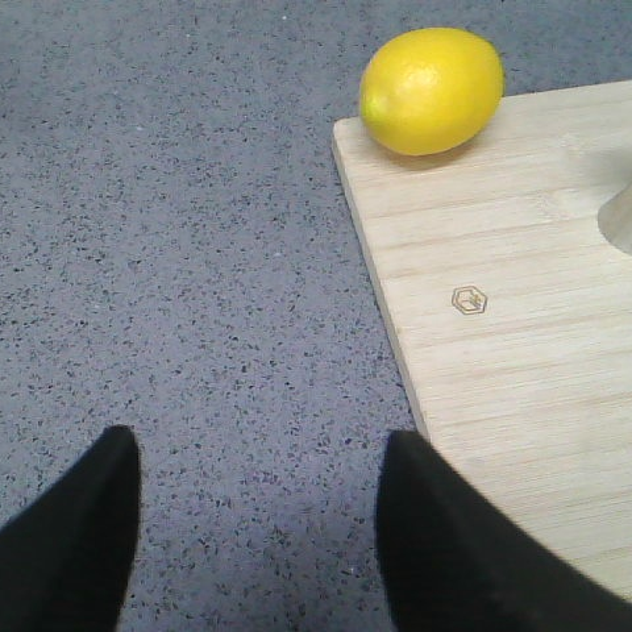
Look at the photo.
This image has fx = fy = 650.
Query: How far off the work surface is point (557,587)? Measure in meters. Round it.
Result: about 0.22 metres
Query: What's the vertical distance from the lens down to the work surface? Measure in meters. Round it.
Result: about 0.30 metres
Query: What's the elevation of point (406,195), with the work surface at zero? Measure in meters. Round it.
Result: about 0.02 metres
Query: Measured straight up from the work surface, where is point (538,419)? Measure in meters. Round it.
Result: about 0.02 metres
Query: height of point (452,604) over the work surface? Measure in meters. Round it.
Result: about 0.20 metres
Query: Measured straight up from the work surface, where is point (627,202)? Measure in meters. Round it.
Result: about 0.03 metres
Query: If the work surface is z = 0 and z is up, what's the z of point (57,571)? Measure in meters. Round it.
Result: about 0.22 metres
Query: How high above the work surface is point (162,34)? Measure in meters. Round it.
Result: about 0.00 metres
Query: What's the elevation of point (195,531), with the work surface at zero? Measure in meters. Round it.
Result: about 0.00 metres
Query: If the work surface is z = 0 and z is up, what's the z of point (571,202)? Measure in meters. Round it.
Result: about 0.02 metres
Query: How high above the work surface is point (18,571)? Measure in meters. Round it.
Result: about 0.22 metres
